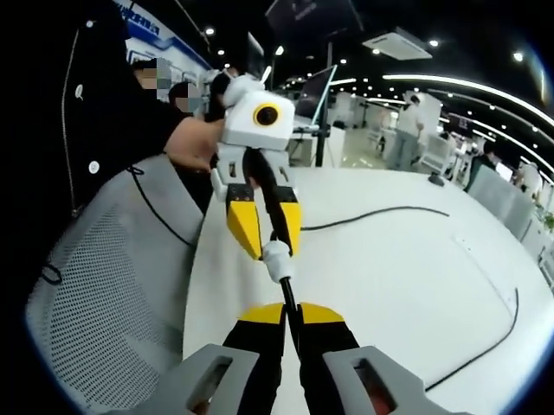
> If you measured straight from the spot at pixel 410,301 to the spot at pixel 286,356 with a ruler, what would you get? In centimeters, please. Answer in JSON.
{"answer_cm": 18.7}
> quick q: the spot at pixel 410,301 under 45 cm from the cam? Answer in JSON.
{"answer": true}
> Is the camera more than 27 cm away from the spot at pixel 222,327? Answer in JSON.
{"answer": false}
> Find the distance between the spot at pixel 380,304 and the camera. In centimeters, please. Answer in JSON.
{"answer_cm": 20.0}
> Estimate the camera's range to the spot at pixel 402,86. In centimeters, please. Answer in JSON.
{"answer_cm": 361.2}
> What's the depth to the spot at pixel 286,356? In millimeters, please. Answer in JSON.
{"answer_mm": 150}
